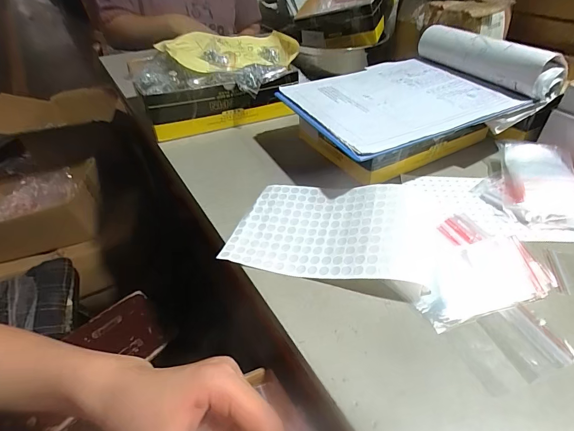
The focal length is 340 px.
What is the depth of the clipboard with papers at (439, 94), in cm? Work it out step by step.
Opposite edges: (300, 116), (562, 56)
True span ≈ 36.5 cm
Span in pixels = √((562 − 300)² + (116 − 56)²) = 269 px
Distance = focal length × true span / span in pixels = 340 × 36.5 / 269 = 46.1 cm
